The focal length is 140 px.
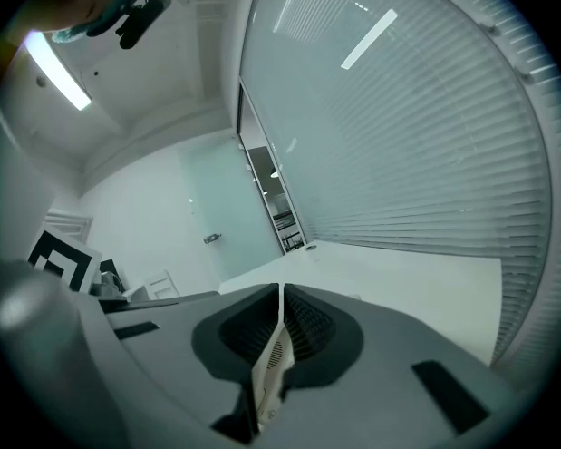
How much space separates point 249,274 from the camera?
0.659 meters

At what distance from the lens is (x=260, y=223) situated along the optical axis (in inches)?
68.46

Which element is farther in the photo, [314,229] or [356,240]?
[314,229]

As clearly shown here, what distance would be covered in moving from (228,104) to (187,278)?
7.878 ft

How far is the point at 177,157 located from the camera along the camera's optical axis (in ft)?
4.818

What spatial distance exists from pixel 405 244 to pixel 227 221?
5.433 ft

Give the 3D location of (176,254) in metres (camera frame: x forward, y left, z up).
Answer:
(1.468, 1.304, -0.387)

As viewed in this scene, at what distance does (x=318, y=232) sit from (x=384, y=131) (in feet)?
1.999

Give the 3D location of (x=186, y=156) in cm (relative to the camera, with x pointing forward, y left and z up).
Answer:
(150.1, 127.1, 89.6)

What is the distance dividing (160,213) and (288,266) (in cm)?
179.2

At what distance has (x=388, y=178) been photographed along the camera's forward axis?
0.313 meters

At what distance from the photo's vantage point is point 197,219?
1534mm

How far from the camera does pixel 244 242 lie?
166.9cm

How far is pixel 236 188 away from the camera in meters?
1.673

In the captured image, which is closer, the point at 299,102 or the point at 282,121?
the point at 299,102

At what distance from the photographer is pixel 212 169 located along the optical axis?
159.2 cm

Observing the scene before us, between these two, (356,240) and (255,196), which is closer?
(356,240)
